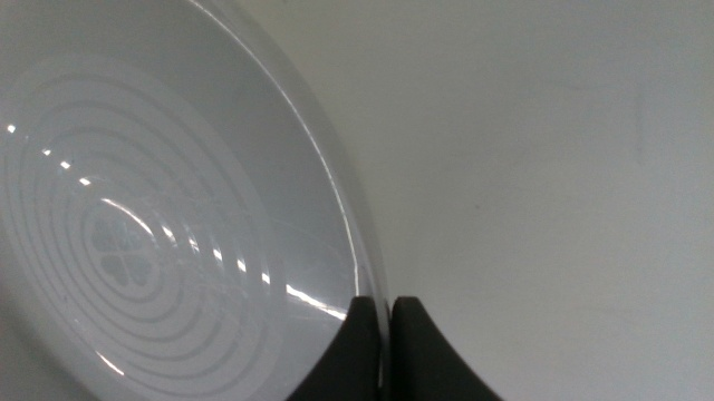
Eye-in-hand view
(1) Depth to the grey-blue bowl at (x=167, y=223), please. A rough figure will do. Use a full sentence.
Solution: The distance from the camera to the grey-blue bowl at (x=167, y=223) is 19 cm.
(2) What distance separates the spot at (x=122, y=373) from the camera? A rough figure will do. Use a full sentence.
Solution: The spot at (x=122, y=373) has a depth from the camera of 21 cm.
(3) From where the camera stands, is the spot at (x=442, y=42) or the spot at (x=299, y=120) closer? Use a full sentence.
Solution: Looking at the spot at (x=442, y=42) and the spot at (x=299, y=120), what sits nearer the lens is the spot at (x=442, y=42).
